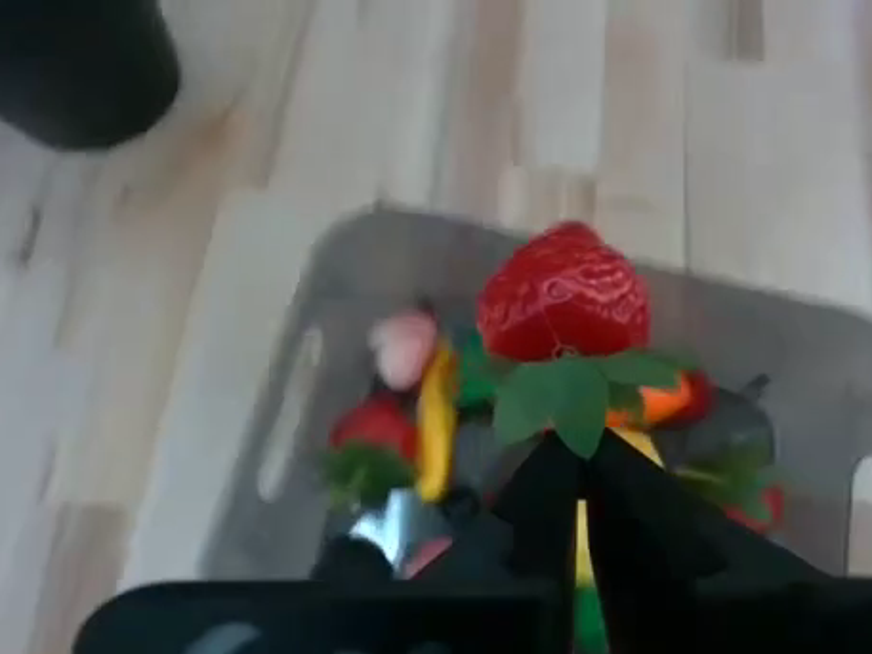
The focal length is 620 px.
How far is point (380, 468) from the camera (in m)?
0.227
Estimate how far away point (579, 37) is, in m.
0.337
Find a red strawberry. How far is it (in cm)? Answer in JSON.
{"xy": [374, 426], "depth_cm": 22.9}
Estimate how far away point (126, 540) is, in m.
0.247
